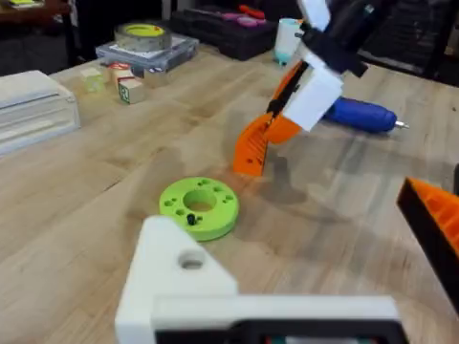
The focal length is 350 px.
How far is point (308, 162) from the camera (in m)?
0.51
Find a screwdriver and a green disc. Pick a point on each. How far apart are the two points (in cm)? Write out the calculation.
Screwdriver: pixel (365, 116), depth ≈ 57.6 cm
Green disc: pixel (197, 196), depth ≈ 40.4 cm
Gap in the image plane ≈ 28.6 cm
Depth gap = 57.6 - 40.4 = 17.2 cm
Straight-line distance = sqrt(gap in the image plane^2 + depth gap^2) = sqrt(28.6^2 + 17.2^2) = 33.4 cm
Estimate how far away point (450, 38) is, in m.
1.65
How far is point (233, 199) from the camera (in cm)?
39.6
